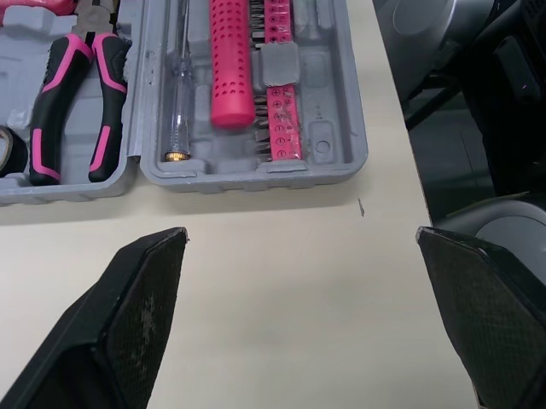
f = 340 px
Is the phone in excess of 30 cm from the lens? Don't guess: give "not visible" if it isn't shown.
not visible
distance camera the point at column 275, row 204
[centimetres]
Approximately 18.5 cm.
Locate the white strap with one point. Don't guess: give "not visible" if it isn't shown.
not visible
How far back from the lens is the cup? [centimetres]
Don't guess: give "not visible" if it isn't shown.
not visible
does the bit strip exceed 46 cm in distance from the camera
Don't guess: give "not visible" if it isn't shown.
no
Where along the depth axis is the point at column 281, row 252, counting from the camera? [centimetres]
Looks like 17.7 cm.
